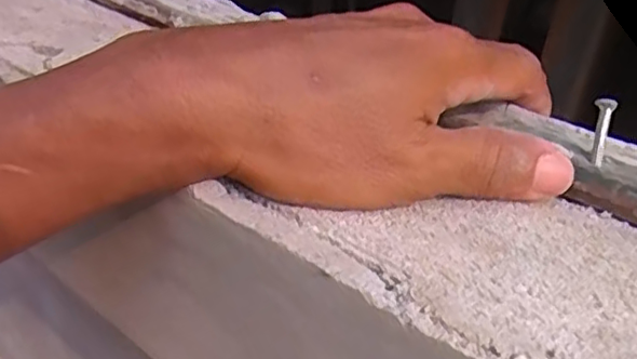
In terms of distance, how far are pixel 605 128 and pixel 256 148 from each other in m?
0.119

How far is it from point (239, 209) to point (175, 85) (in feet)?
0.133

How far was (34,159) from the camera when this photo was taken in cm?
17.4

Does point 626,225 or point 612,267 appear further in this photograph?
point 626,225

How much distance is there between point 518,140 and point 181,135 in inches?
4.14

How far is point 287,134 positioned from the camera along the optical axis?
7.19 inches

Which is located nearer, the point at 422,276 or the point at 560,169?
the point at 422,276

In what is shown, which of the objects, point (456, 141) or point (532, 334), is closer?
point (532, 334)

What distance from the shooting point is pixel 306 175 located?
0.185m

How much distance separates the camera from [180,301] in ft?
0.749

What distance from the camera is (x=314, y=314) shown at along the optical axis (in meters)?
0.178

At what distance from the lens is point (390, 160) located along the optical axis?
186mm

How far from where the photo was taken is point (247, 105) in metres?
0.181

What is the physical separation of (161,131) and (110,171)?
0.019 meters

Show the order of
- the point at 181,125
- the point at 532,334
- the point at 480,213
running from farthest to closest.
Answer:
the point at 480,213
the point at 181,125
the point at 532,334

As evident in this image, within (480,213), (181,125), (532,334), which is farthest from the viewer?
(480,213)

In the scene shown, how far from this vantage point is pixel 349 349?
0.173 meters

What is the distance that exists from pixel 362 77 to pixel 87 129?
78 mm

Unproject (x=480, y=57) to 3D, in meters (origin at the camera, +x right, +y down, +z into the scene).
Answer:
(0.053, -0.040, 0.210)

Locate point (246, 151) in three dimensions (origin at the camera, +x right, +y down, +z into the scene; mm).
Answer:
(-21, -8, 183)

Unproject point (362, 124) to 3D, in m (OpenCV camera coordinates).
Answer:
(0.013, -0.016, 0.184)

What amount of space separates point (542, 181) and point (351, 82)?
72mm

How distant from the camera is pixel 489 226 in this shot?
0.652ft
